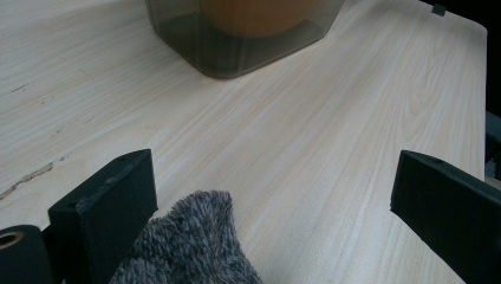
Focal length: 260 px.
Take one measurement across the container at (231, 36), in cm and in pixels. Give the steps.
Physical size ~ 18.5 cm
Opposite edges: (162, 39), (320, 39)
Size in the image = 320 - 162 = 158 px
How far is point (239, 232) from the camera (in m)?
0.156
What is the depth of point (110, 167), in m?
0.077
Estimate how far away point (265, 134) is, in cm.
20.9
